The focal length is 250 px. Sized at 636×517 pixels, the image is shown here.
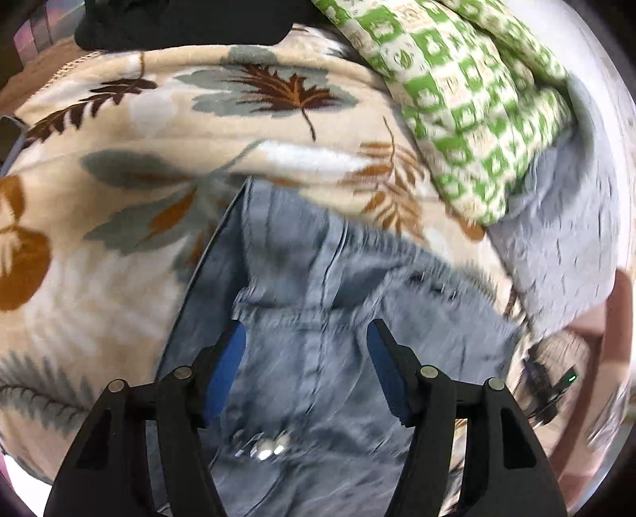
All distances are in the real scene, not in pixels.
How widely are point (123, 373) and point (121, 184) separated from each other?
13.4 cm

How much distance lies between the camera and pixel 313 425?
0.156 metres

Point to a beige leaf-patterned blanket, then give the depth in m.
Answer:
(119, 199), 0.129 m

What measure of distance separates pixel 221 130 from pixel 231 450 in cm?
22.7

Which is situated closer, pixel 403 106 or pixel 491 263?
pixel 403 106

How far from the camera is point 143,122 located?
4.79 inches

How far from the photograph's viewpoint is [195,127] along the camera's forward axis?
0.463 feet

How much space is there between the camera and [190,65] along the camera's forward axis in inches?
5.35

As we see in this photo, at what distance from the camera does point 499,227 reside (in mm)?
320

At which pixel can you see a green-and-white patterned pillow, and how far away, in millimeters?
(469, 99), 184 millimeters

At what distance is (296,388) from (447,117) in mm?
303

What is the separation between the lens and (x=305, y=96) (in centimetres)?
19.5

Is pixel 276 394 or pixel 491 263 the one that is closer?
pixel 276 394

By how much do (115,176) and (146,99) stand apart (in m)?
0.063

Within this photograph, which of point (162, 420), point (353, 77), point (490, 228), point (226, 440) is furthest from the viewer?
point (490, 228)

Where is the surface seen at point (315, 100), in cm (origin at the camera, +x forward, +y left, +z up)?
(20.0, -0.8, 15.3)

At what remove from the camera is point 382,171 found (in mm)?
230

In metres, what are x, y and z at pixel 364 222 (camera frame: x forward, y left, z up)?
(0.223, -0.054, 0.035)

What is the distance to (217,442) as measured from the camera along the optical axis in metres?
0.125
